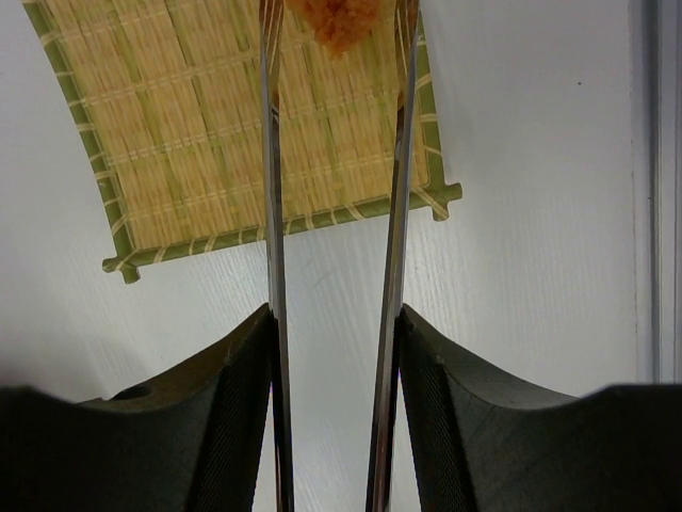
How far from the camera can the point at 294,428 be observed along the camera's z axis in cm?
32.2

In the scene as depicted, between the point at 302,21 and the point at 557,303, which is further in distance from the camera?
the point at 557,303

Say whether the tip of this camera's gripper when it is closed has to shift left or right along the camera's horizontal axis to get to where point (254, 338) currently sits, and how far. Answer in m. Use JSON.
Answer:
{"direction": "left", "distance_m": 0.021}

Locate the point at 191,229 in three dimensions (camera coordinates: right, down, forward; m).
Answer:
(-0.094, -0.017, 0.266)

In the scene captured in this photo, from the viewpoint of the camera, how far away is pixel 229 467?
0.281ft

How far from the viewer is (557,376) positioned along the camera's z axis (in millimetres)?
289

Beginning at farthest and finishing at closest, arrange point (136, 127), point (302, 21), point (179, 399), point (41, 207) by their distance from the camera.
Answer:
point (41, 207) > point (136, 127) > point (302, 21) > point (179, 399)

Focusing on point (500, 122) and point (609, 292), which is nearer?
point (500, 122)

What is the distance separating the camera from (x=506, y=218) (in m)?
0.257

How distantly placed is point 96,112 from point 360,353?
0.230 meters

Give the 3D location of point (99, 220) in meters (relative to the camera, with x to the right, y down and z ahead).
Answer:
(-0.163, -0.025, 0.282)

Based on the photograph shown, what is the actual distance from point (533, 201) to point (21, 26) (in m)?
0.324

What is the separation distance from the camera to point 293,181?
25.5 cm

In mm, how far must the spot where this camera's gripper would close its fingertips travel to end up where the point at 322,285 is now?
133

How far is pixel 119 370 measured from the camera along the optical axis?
1.052 feet

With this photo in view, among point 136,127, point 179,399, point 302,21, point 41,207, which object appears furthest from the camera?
point 41,207

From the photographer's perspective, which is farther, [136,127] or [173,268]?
[173,268]

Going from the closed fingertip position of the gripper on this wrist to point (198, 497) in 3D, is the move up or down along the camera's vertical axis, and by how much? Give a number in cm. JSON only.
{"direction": "down", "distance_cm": 2.0}

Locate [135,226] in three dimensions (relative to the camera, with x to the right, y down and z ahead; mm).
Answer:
(-129, -19, 263)

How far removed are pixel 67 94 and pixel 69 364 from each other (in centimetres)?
20.2

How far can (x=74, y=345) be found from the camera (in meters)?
0.317

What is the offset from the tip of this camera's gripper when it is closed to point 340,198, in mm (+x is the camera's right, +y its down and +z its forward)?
(3, -56, 104)

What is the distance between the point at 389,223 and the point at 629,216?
0.145m

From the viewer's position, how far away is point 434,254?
0.268m

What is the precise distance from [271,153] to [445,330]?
16.4cm

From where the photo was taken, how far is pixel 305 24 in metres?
0.227

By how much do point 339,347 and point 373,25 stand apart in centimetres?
20.3
